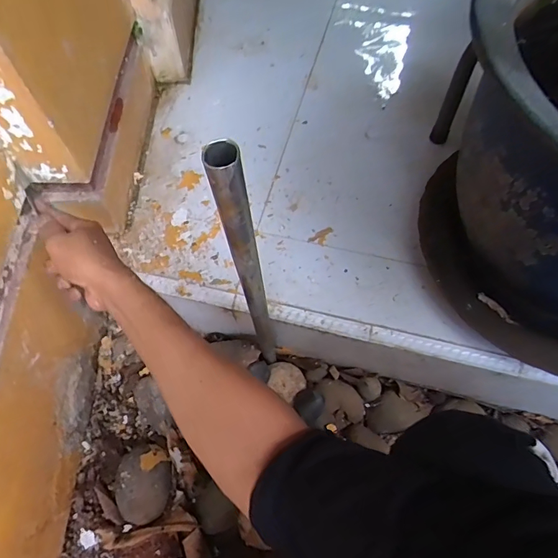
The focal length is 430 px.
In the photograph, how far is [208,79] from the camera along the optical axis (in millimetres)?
823

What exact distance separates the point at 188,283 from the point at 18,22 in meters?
0.355

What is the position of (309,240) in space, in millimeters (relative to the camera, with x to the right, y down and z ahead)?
(46, -58, 650)

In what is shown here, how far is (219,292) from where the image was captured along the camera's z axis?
2.009 ft

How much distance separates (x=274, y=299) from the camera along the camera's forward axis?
611 millimetres

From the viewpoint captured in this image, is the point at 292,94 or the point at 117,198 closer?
the point at 117,198

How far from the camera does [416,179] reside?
691 millimetres

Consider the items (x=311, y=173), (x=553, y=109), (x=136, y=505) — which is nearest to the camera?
(x=553, y=109)

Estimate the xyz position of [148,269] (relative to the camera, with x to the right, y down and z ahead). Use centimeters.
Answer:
(-19.5, -1.3, 63.7)

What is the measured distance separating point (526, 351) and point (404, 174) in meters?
0.334

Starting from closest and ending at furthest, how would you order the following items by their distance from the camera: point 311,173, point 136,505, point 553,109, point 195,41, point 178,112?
point 553,109, point 136,505, point 311,173, point 178,112, point 195,41

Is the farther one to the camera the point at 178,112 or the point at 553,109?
the point at 178,112

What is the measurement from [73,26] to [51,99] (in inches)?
4.70

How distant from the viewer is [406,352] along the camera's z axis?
1.924 ft

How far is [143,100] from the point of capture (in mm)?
756

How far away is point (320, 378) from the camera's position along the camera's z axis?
72.2 centimetres

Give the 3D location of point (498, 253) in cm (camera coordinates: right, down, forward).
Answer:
(24.0, -2.8, 46.6)

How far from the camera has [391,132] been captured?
2.469 ft

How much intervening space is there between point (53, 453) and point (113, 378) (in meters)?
0.151

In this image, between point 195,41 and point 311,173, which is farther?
point 195,41

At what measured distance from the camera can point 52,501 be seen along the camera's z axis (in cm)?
60.1

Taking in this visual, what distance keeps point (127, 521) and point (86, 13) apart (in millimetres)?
691

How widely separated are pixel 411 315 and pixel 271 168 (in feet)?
1.095
